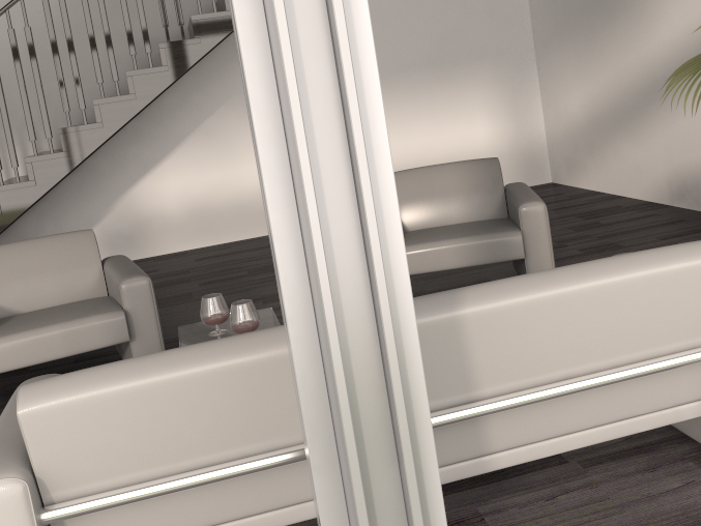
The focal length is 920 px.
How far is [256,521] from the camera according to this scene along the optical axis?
235cm

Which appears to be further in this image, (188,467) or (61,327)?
(61,327)

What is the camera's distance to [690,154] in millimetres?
6317

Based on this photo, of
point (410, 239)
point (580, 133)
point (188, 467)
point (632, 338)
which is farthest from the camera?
point (580, 133)

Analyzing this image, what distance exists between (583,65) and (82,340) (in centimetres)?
515

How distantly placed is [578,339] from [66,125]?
6.50 meters

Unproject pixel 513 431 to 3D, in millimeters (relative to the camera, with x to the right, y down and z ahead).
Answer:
(429, 442, 2433)

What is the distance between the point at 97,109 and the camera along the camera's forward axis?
7.02 metres

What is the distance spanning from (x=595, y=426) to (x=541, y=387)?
255mm

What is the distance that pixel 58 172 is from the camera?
7.06m

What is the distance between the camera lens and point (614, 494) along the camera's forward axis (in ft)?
8.65

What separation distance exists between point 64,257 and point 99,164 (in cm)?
347

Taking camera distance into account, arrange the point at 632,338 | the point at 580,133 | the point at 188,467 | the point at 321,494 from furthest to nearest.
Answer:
the point at 580,133 → the point at 632,338 → the point at 188,467 → the point at 321,494

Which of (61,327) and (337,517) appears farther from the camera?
(61,327)

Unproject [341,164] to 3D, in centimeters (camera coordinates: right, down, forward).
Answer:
(-2, -18, 163)

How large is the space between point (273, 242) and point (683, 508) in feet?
4.86

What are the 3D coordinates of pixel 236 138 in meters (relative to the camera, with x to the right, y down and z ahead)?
(-1.02, -1.12, 8.24)

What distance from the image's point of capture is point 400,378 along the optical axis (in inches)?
65.4

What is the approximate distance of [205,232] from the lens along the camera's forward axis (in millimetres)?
8326

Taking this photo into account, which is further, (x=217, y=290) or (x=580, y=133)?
(x=580, y=133)

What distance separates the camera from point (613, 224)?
639 cm

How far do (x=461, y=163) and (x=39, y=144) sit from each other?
425 centimetres

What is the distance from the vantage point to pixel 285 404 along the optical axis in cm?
222
